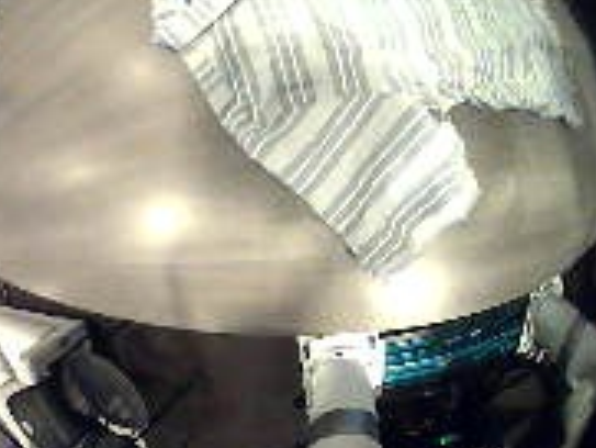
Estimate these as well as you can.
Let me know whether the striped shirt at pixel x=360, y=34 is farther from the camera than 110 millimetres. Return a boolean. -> true
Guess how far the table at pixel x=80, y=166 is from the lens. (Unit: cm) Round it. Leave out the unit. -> 26
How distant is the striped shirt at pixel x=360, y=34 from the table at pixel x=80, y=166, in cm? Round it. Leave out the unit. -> 41
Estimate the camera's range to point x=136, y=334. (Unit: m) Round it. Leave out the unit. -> 1.21
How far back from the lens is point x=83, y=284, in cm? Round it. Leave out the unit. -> 30
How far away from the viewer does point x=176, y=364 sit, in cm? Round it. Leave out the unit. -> 124
